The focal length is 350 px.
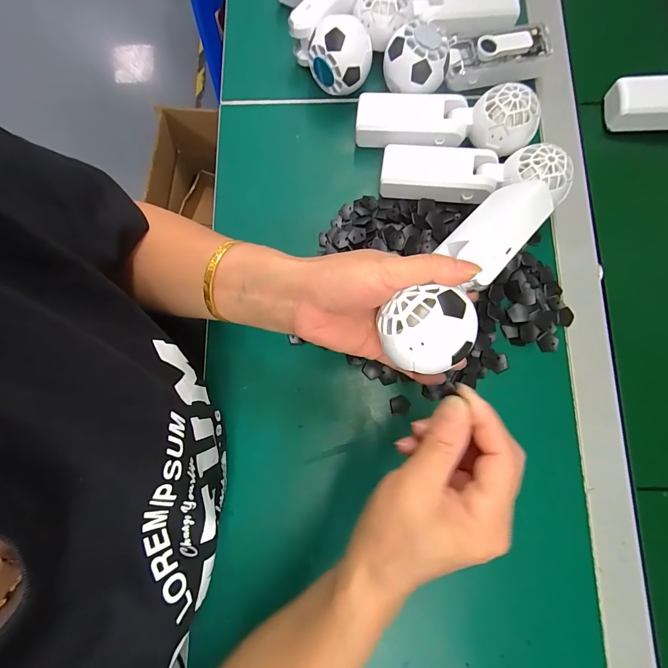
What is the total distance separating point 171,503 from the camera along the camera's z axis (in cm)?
18.9

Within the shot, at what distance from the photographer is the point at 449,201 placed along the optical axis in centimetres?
34.2

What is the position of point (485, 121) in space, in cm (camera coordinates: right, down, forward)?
(14.4, -20.3, 32.9)

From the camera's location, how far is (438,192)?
0.334 m

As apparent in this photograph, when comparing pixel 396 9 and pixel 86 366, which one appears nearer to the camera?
pixel 86 366

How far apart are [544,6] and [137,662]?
622mm

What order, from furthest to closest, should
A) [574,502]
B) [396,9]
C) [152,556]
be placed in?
1. [396,9]
2. [574,502]
3. [152,556]

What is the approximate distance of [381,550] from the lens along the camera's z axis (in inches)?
7.25

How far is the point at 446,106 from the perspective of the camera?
340 millimetres

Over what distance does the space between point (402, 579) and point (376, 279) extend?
165mm

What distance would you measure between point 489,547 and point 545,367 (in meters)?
0.217

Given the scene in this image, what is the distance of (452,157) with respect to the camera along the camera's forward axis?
1.079ft

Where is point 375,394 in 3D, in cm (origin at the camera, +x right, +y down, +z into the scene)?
(4.0, 5.7, 32.7)

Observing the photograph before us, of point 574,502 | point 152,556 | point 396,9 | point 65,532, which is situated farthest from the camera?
point 396,9

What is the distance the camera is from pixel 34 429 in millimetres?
143

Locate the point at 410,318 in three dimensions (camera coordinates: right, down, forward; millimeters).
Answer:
(46, -9, 208)

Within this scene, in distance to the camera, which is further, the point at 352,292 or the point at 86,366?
the point at 352,292

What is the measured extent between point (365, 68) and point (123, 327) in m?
0.339

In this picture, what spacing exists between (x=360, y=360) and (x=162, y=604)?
22.1cm

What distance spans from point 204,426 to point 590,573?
1.136 feet

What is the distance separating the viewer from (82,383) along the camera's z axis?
0.162 metres

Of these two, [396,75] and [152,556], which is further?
[396,75]

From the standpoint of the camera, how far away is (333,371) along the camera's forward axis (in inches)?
13.01
